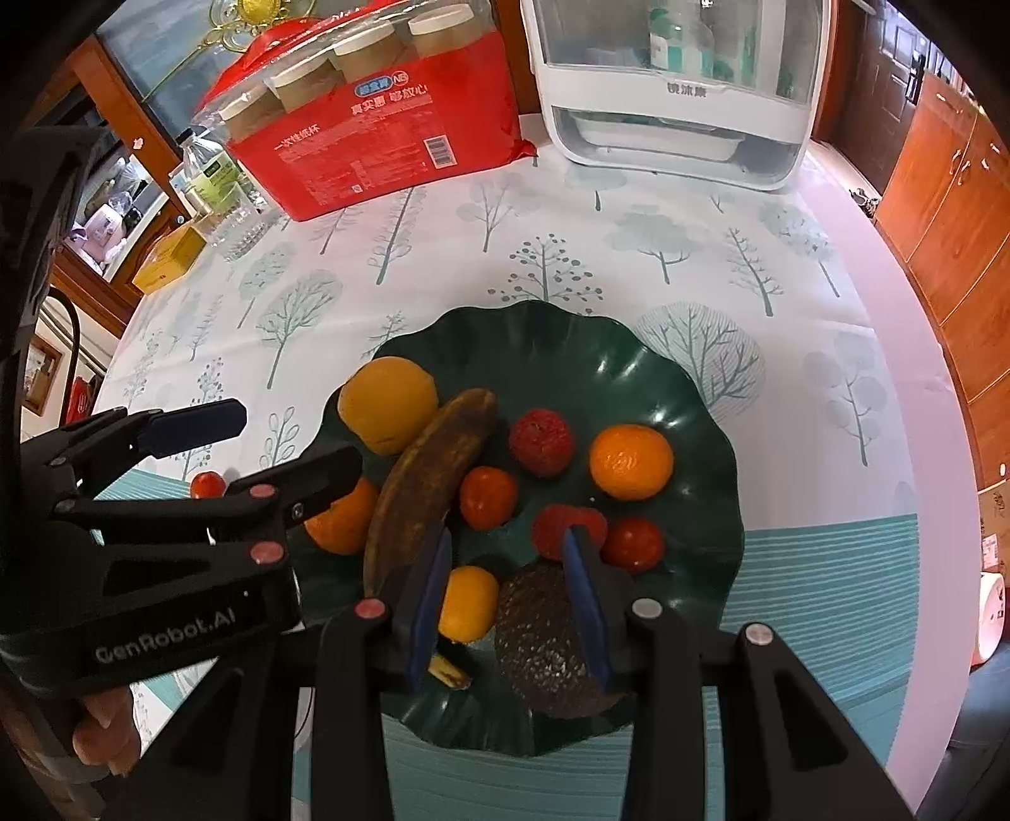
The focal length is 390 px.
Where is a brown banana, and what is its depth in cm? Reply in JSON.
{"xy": [415, 497], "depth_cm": 17.3}
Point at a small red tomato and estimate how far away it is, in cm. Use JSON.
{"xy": [632, 545], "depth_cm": 15.8}
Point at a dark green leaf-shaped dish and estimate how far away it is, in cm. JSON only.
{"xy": [538, 354], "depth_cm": 21.6}
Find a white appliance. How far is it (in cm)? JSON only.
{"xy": [611, 109], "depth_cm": 22.2}
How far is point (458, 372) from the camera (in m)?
0.223
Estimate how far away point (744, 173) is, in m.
0.255
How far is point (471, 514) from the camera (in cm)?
17.6
